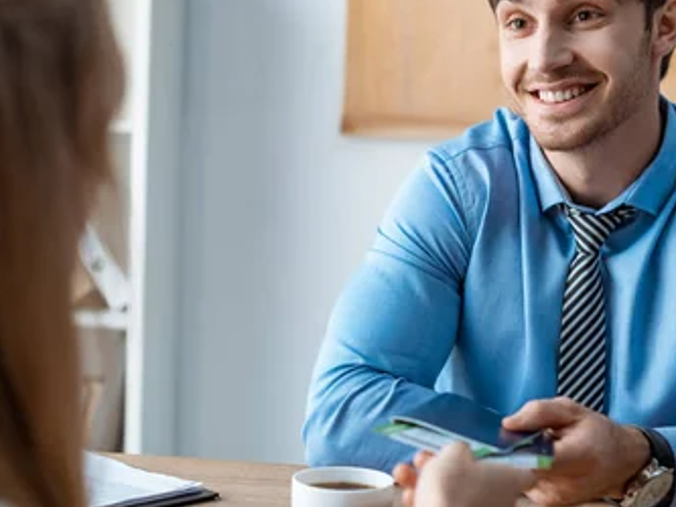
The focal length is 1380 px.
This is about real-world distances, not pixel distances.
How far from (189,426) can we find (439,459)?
2095 mm

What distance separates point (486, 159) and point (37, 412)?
52.5 inches

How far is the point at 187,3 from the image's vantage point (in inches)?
122

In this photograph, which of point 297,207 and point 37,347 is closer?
point 37,347

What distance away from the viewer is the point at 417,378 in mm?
1862

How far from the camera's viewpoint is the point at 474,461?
1.17 m

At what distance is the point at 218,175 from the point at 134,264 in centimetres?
30

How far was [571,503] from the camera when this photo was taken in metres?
1.49

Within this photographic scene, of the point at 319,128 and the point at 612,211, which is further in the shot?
the point at 319,128

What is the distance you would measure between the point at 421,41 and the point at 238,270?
0.66 metres

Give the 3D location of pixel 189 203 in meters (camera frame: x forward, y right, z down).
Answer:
(3.14, -0.33, -0.11)

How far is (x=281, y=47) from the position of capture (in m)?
3.06

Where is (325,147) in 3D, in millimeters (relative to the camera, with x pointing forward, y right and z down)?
(3064, -27, -236)

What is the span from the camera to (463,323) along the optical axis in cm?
195

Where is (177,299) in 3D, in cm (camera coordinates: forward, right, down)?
(316, -36, 10)

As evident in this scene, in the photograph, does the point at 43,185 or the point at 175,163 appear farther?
the point at 175,163

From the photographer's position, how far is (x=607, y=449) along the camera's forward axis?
1466mm

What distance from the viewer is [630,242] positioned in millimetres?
1931

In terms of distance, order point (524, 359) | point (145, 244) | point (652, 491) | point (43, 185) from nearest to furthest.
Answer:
1. point (43, 185)
2. point (652, 491)
3. point (524, 359)
4. point (145, 244)

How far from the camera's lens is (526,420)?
146 centimetres

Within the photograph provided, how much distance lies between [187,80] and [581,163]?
1347 millimetres

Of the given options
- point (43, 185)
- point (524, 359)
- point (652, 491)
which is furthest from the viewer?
point (524, 359)

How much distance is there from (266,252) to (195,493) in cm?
161
